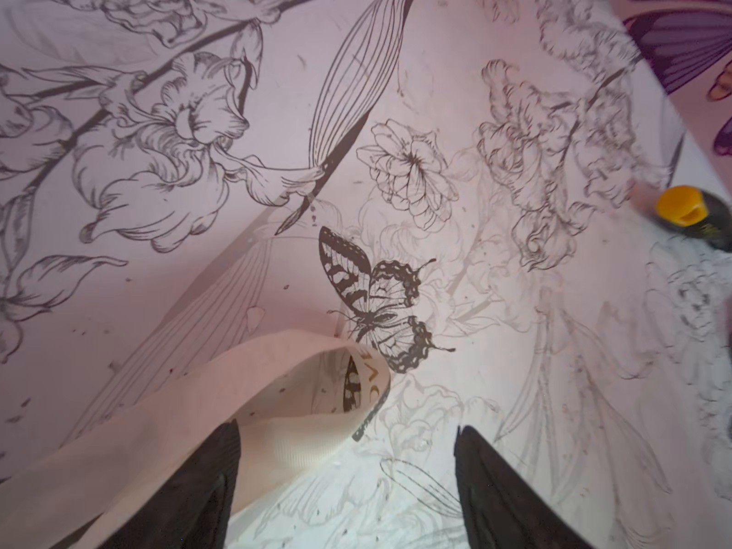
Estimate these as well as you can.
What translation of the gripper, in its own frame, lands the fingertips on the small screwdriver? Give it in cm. 24.1 cm to the right, 2.6 cm up and 14.2 cm forward
